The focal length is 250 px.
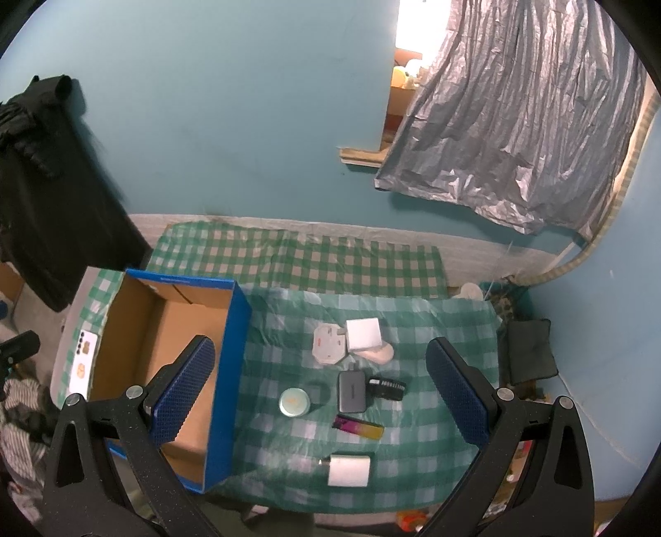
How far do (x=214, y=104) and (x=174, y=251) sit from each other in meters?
0.61

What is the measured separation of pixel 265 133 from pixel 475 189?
0.61 m

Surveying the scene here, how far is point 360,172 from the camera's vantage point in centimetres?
69.6

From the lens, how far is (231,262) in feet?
2.92

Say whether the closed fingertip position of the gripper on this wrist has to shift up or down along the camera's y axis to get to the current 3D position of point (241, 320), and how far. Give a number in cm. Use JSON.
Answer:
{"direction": "down", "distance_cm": 4.6}

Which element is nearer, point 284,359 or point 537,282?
point 284,359

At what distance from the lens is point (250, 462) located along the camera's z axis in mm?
295

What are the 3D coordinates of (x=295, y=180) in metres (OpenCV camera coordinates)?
(-0.075, -0.265, 0.750)

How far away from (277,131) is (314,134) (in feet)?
0.33

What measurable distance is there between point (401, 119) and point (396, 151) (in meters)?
0.14

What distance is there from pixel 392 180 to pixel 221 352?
1.846ft

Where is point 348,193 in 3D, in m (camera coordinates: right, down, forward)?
(0.090, -0.229, 0.773)

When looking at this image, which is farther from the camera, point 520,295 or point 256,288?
point 520,295

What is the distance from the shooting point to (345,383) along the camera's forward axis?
338 mm

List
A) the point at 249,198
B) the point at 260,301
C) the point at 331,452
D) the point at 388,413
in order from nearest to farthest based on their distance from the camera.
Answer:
the point at 331,452 < the point at 388,413 < the point at 260,301 < the point at 249,198

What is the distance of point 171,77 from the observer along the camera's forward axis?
44.3cm

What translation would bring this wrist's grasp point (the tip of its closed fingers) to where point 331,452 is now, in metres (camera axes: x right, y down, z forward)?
(0.016, 0.243, 0.181)

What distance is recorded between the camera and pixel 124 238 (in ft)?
3.13

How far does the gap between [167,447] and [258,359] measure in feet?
0.79

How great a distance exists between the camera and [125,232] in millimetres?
956

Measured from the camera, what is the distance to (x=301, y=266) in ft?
2.83

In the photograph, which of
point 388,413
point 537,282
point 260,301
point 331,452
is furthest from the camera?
point 537,282

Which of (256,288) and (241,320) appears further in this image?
(256,288)

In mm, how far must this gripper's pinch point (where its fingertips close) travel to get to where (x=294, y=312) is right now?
311

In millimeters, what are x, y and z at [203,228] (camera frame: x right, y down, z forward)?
(-468, -156, 943)

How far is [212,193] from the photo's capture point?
32.56 inches

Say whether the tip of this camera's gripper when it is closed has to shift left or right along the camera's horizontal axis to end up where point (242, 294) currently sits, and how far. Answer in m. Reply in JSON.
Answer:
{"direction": "left", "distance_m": 0.119}
